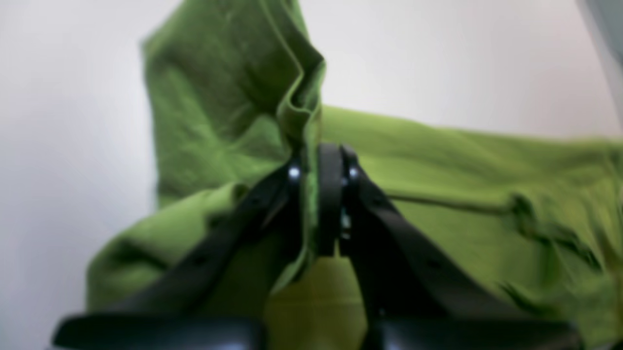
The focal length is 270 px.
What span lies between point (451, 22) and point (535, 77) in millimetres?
118

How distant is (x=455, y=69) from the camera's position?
0.280 meters

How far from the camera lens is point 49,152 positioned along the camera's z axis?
16.4 cm

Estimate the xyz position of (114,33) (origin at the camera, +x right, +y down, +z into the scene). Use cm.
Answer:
(-15.3, -10.9, 19.7)

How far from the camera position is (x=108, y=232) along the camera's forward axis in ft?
0.527

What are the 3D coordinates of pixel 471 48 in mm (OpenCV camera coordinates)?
(175, -146, 296)

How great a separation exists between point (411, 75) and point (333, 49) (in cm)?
8.2

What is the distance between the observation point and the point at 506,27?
0.323 m

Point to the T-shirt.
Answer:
(438, 165)

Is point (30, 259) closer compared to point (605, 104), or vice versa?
point (30, 259)

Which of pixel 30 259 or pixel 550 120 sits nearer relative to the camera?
pixel 30 259

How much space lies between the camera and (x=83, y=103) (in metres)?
0.178

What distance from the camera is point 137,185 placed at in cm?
17.2

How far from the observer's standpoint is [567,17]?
1.216ft

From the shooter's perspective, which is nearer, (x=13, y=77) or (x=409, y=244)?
(x=409, y=244)

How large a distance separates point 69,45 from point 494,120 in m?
0.372

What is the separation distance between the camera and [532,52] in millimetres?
319

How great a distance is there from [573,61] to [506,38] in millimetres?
109
